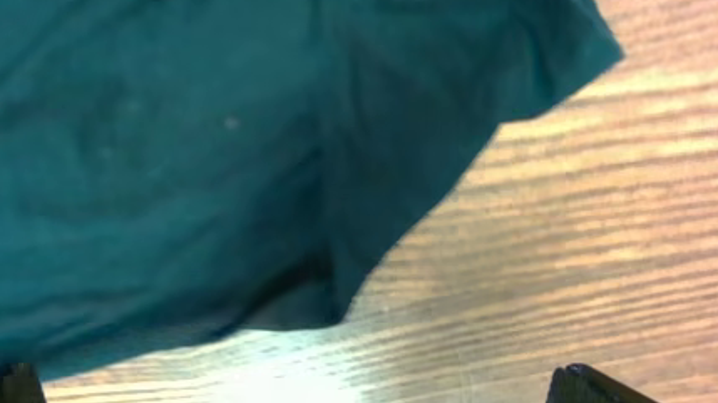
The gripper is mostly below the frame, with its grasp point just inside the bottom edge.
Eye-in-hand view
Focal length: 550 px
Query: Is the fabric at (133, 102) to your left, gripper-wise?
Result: Yes.
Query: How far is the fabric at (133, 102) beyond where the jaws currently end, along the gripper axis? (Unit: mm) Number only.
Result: 141
